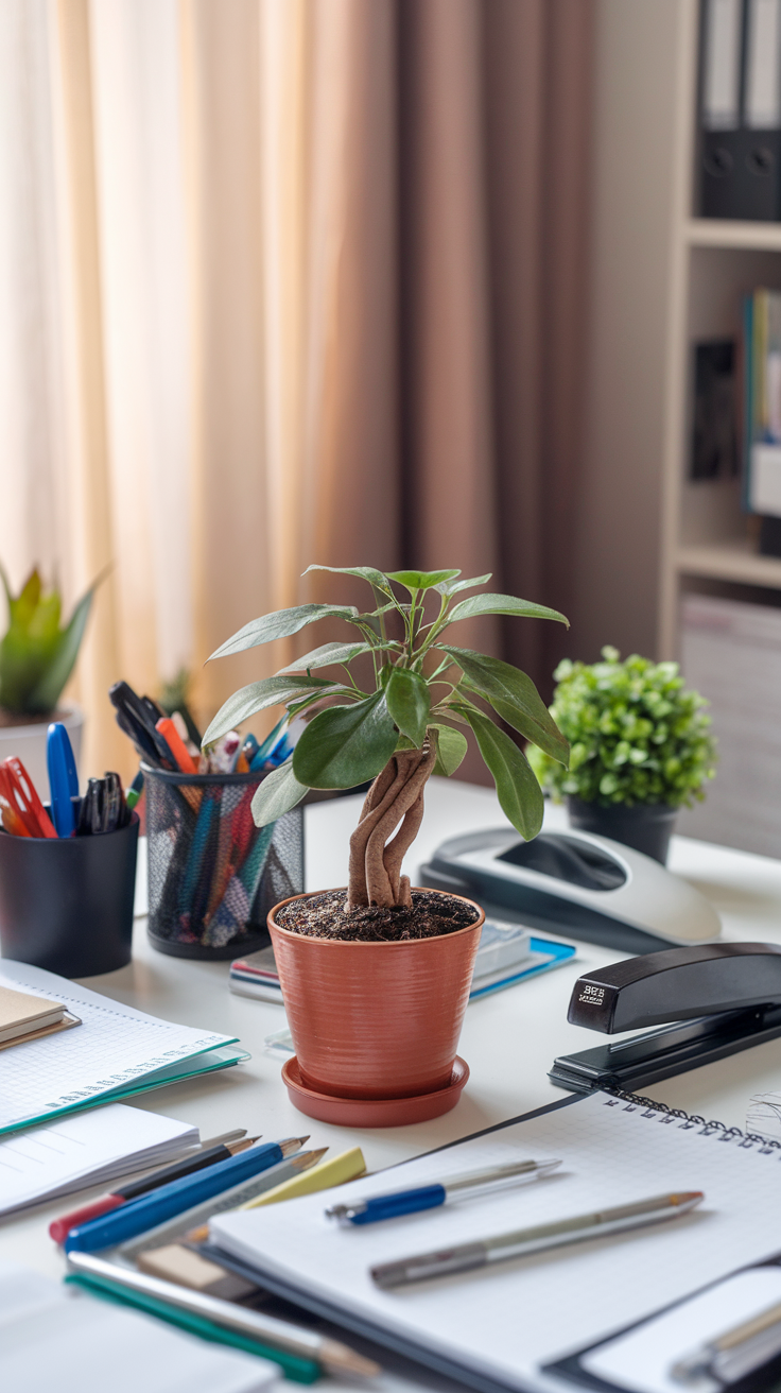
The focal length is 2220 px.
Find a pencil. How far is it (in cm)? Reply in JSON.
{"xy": [230, 1317], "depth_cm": 78.8}
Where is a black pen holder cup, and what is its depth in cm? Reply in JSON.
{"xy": [214, 864], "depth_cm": 114.7}
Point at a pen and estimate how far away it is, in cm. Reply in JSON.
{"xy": [534, 1240], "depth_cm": 83.0}
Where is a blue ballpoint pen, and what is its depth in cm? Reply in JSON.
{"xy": [175, 1198], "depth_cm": 85.9}
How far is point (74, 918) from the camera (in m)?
1.132
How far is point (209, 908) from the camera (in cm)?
116.5
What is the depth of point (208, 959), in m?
1.170
